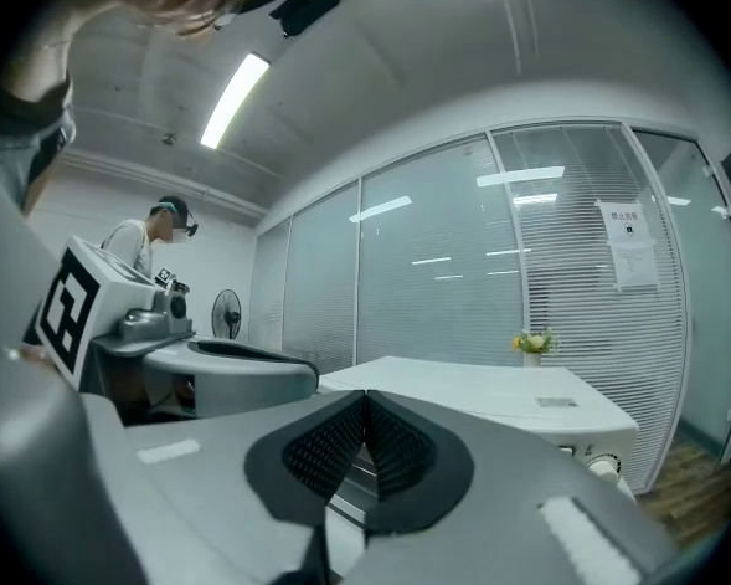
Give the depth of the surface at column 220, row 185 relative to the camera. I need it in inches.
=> Somewhere near 92.6 in.
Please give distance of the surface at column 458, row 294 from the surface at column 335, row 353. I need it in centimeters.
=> Straight line: 105.4 cm.
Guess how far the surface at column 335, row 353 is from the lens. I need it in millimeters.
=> Maybe 1513 mm.
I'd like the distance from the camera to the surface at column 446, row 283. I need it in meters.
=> The surface at column 446, row 283 sits about 1.059 m away.
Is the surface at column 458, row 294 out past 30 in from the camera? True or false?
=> true
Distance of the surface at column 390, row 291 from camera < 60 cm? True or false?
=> false
